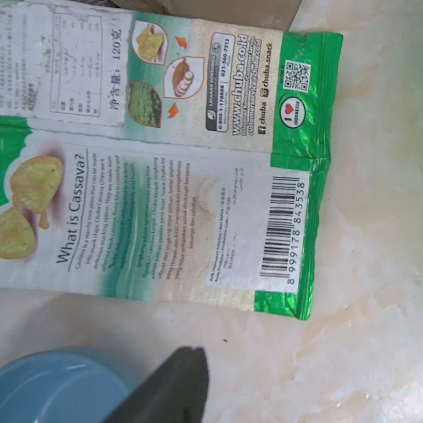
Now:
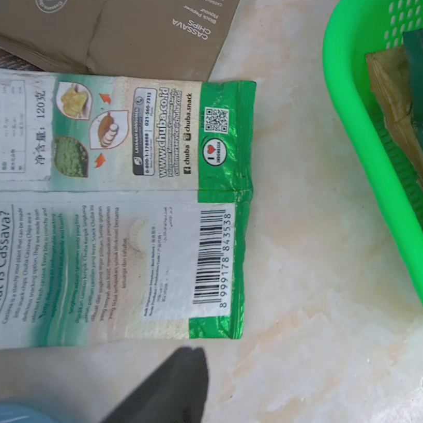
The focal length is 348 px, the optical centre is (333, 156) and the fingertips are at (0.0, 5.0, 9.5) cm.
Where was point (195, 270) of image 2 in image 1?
[264, 239]
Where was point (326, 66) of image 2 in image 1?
out of view
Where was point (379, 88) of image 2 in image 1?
out of view
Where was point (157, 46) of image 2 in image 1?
out of view
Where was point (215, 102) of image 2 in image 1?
[297, 55]
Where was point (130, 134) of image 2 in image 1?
[205, 85]
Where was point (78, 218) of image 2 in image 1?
[149, 171]
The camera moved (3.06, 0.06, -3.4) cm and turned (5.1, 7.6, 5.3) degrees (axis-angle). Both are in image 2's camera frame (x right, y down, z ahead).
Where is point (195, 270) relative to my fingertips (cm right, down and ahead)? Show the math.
In image 1: (264, 239)
Lens distortion: small
Corrected for the turn = (264, 239) rotated by (-5.1, -7.6, -5.3) degrees = (222, 285)
Disparity in x = 222 - 195 = 27 px
Pixels from centre = 222 - 333 = -111 px
Depth = (focal length * move right - pixels from centre * move ahead) / disparity = (348 * 3.06 - (-111) * (-3.4)) / 27 = (1064.88 - 377.4) / 27 = 687.48 / 27 = 25.5 cm
Right of the camera: about -10.2 cm
Down from the camera: about 7.8 cm
Offset = (right, down, depth) - fingertips = (-10.2, 7.8, 25.5) - (0.0, 5.0, 9.5) = (-10.2, 2.8, 16.0) cm
Between the fingers? no
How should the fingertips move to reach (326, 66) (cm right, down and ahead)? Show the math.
In image 1: out of view, so can't triangulate
Depth by eye: about 21.1 cm
Right of the camera: about -0.5 cm
Down from the camera: about -5.1 cm
Offset = (right, down, depth) - fingertips = (-0.5, -5.1, 21.1) - (0.0, 5.0, 9.5) = (-0.5, -10.1, 11.6) cm
Between the fingers? no
